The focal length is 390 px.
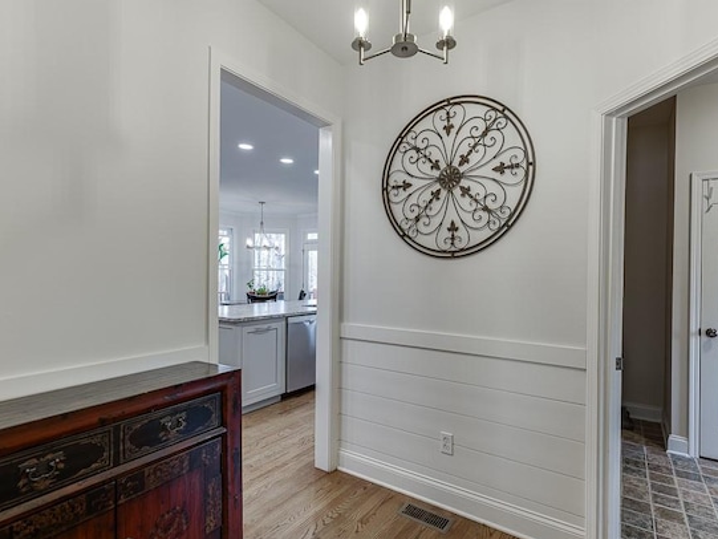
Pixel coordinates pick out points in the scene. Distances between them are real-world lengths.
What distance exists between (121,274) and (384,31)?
1.89 meters

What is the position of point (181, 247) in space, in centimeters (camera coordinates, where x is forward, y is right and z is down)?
(169, -76, -9)

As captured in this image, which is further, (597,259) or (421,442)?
(421,442)

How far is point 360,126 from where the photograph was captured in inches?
101

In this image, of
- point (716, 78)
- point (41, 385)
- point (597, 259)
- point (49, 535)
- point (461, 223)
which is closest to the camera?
point (49, 535)

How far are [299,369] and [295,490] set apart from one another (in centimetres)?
193

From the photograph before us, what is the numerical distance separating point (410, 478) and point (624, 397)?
8.45ft

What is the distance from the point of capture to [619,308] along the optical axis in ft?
5.70

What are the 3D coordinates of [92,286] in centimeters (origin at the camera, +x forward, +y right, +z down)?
(142, -95, 6)

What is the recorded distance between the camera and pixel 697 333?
2755mm

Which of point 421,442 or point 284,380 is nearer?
point 421,442

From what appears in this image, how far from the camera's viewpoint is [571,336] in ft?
5.88

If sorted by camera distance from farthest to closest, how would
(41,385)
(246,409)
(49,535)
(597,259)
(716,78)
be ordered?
(246,409), (716,78), (597,259), (41,385), (49,535)

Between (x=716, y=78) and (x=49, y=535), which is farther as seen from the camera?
(x=716, y=78)

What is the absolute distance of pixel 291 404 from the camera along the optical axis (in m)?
3.99

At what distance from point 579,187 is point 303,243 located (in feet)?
26.3

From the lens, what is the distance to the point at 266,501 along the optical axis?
2240 mm

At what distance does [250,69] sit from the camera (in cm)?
201

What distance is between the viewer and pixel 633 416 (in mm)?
3518

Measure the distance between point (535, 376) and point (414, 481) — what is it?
0.98 m

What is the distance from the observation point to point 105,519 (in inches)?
44.1

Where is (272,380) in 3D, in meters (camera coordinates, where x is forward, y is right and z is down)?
(3.93, -0.86, 1.12)

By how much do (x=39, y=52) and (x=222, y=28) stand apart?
82 centimetres
